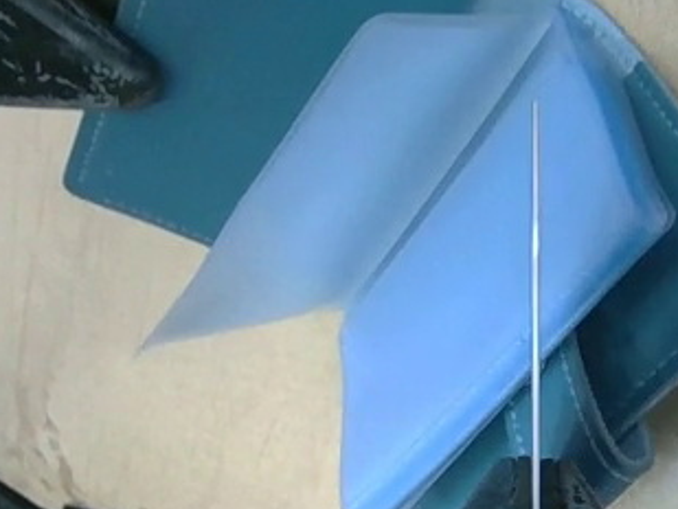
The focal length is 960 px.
**Guess how far pixel (x=200, y=194) is from the lens.
Options: 5.4 inches | 1.9 inches | 3.2 inches | 9.0 inches**
9.0 inches

**Estimate the distance between the camera and pixel (x=231, y=360).
Options: 7.6 inches | 11.9 inches**
11.9 inches

**Determine whether pixel (x=676, y=53) is positioned at a distance of less than 3 inches from the camera.
Options: No | Yes**
No

**Could you work out the distance between pixel (x=633, y=211) and pixel (x=231, y=360)?
Options: 7.1 inches | 4.9 inches**
7.1 inches

**How distant is pixel (x=676, y=53) from pixel (x=200, y=194)?
Options: 4.3 inches | 7.5 inches**
4.3 inches

